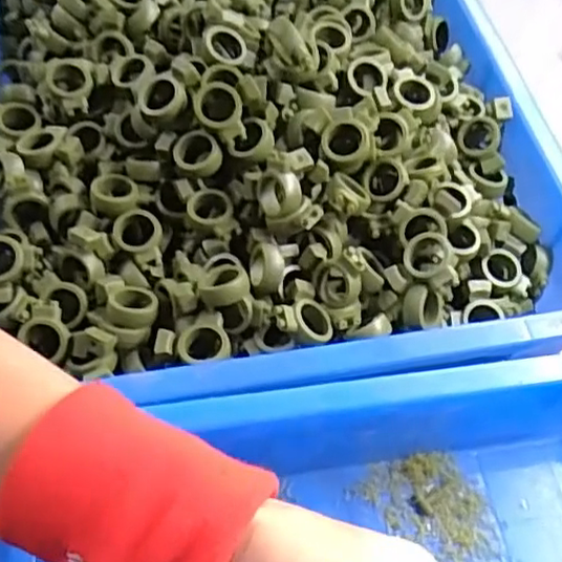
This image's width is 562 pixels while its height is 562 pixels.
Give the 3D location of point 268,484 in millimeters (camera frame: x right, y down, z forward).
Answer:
(-5, 78, 250)

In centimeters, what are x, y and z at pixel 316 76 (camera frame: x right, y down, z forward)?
(2.1, -12.0, 40.8)

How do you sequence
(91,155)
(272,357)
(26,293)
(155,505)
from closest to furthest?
(155,505), (272,357), (26,293), (91,155)

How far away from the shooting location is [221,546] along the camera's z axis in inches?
8.90

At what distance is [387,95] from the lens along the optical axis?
41.8 cm

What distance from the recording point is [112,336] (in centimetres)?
34.8

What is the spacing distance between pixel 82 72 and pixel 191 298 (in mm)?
186

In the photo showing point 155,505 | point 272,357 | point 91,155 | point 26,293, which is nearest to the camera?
point 155,505

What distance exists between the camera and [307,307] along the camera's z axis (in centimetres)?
36.1

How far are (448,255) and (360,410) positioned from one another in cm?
10.4

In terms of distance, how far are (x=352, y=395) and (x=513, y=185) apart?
212 mm

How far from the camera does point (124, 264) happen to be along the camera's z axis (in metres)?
0.385

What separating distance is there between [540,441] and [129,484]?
258 mm

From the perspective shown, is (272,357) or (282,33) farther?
(282,33)

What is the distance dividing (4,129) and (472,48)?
33.0cm

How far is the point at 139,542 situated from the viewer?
23.2 cm

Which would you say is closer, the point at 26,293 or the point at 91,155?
the point at 26,293

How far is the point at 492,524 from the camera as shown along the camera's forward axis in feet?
1.193

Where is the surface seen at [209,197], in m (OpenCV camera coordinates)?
(-0.042, -0.047, 0.394)

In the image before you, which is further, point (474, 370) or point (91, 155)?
point (91, 155)

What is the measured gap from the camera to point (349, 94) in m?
0.430

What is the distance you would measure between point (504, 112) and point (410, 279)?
0.155 m

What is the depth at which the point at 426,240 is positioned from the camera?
37.6 cm
